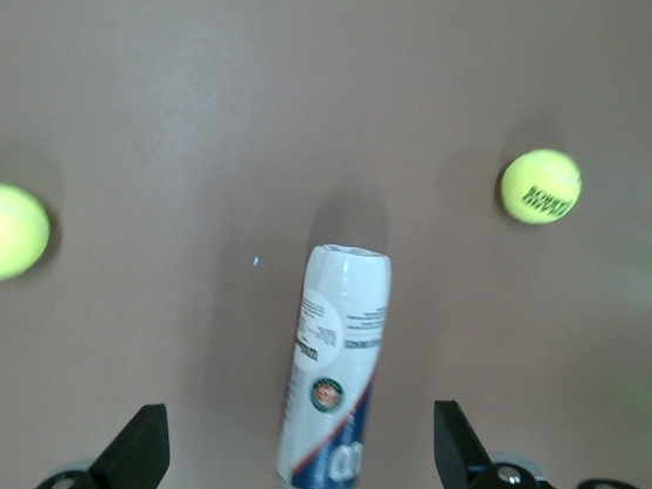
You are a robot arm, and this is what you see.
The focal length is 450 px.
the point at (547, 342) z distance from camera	49.2cm
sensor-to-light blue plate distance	Light blue plate not visible
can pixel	(334, 372)
